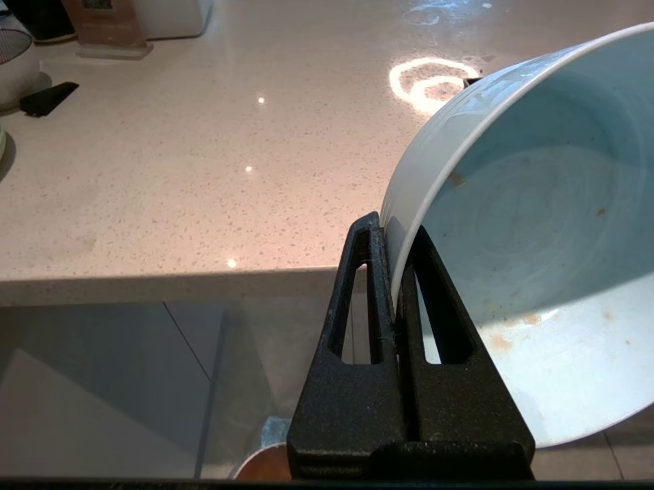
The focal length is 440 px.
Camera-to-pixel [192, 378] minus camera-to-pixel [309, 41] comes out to 299 mm.
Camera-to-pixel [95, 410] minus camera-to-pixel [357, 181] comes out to 164 mm.
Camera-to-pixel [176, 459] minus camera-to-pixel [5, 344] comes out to 393 mm.
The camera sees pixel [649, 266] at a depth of 201 mm.
